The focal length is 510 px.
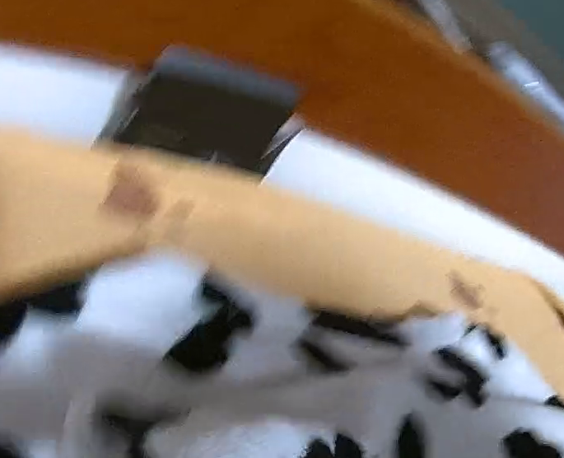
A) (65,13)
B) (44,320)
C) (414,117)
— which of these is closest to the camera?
(44,320)

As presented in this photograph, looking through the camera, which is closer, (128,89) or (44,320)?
(44,320)

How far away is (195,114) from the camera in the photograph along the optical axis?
0.315 metres

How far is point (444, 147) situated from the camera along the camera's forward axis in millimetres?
407

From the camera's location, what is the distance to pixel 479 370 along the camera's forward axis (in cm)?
31.5

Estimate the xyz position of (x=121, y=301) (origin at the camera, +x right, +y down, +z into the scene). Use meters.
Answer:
(-0.068, 0.030, 0.208)

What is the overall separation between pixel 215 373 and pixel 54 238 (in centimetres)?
12.4

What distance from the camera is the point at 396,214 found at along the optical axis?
45.2cm

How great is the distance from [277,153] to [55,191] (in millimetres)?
158

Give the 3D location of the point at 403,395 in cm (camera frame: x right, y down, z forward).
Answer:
(6.5, 8.5, 25.0)

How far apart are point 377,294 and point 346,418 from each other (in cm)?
16.2

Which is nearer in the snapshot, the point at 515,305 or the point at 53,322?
the point at 53,322

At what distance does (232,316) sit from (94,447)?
93 mm

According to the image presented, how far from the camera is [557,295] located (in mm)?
584

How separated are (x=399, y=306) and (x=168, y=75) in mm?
231

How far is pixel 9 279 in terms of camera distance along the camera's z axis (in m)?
0.224

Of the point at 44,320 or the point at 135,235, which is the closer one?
the point at 44,320

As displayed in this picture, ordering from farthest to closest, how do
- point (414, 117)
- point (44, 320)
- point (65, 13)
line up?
point (414, 117) → point (65, 13) → point (44, 320)

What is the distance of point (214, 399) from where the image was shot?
19.4 cm

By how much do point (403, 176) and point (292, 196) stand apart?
0.098 metres

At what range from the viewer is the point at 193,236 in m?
0.315

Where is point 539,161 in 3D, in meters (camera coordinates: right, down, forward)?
(0.244, -0.076, 0.443)

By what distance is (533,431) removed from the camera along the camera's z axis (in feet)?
0.928
